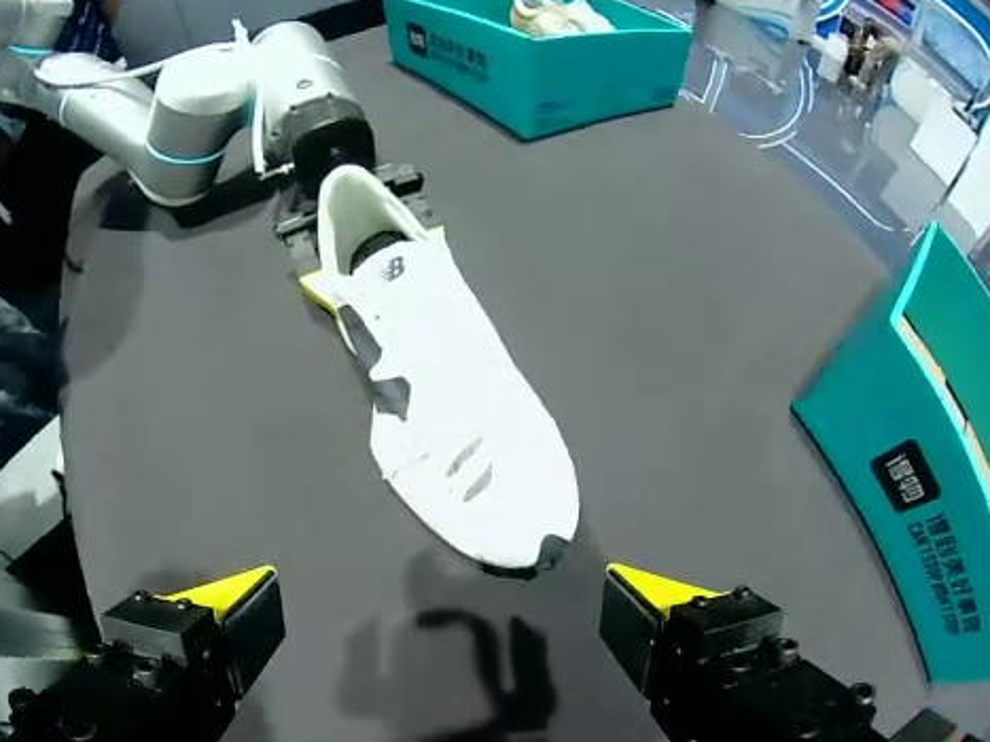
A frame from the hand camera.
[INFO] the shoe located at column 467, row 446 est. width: 9 cm
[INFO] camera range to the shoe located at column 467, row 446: 24 cm
